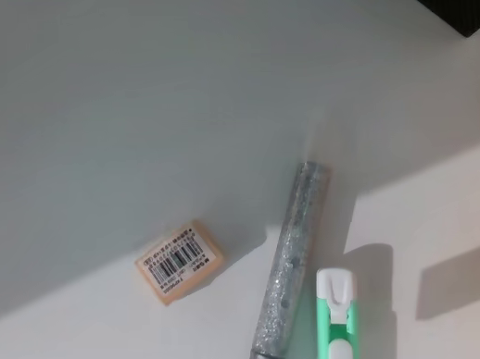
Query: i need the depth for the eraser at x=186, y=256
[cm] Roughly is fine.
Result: 23 cm
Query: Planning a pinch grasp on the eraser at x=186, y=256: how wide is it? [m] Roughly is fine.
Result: 0.03 m
